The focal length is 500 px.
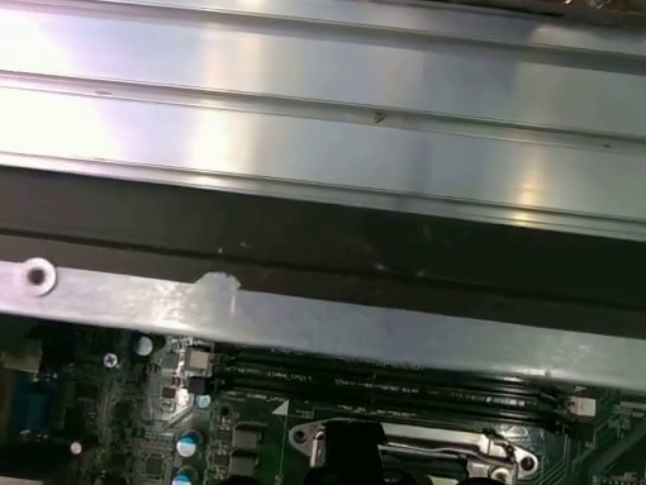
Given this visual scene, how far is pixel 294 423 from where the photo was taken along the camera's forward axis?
0.208 meters

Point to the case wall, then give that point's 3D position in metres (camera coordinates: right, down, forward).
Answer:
(322, 322), at (0.000, 0.010, 0.062)

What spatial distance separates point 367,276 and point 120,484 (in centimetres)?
19.4

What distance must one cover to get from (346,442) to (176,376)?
0.349 ft

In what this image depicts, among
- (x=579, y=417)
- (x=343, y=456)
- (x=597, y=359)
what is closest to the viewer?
(x=597, y=359)

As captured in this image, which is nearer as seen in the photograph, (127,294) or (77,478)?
(127,294)

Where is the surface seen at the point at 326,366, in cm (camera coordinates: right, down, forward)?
(0.1, 5.2, 20.8)

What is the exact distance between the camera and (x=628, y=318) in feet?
0.204

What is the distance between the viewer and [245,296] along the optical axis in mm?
62

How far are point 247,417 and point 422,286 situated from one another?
0.168 metres

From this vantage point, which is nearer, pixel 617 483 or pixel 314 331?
pixel 314 331

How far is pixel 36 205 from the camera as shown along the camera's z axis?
63 mm

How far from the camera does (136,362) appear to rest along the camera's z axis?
0.211 m

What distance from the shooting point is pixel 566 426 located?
196 millimetres

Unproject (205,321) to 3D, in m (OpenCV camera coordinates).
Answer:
(-0.015, 0.010, 0.062)

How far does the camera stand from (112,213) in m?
0.063

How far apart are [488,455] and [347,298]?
6.86 inches

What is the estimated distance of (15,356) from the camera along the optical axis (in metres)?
0.186
